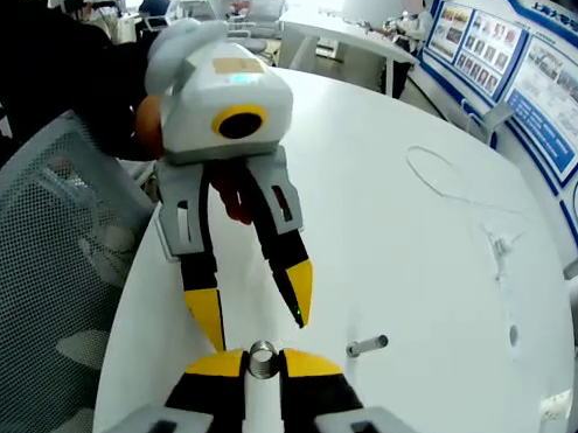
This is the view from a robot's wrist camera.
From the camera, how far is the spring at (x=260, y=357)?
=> That's 10.5 cm.
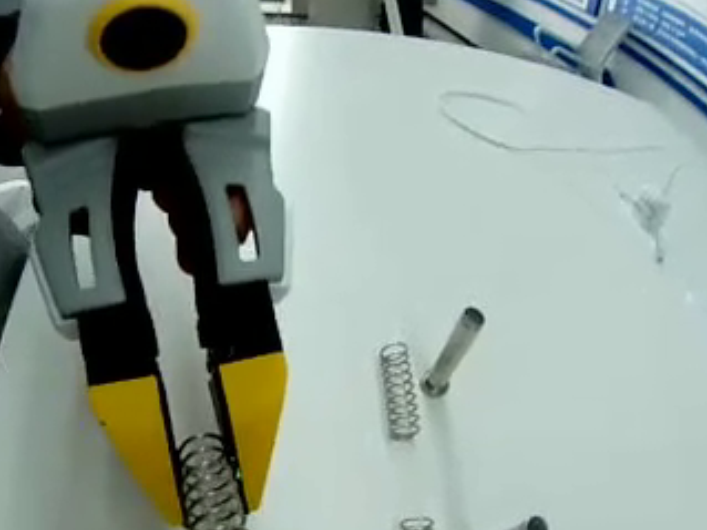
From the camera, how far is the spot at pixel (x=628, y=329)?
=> That's 32.9 cm.
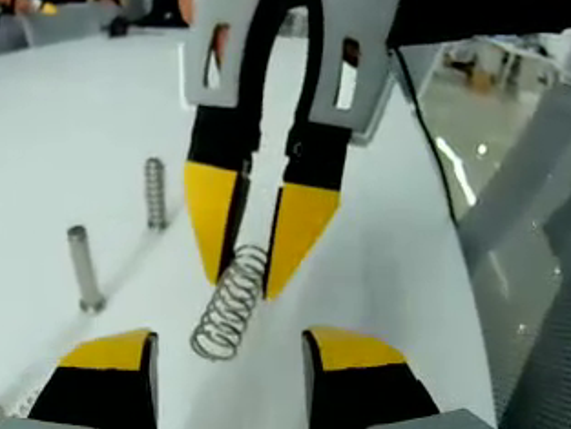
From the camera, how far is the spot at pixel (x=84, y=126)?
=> That's 45.5 cm.
